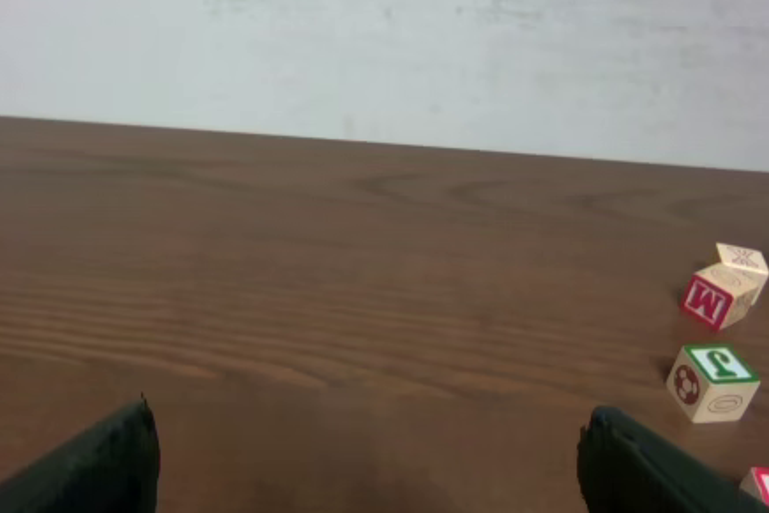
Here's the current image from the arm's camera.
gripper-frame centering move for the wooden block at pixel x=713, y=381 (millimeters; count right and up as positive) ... [178, -127]
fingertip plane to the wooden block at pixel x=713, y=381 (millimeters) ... 160
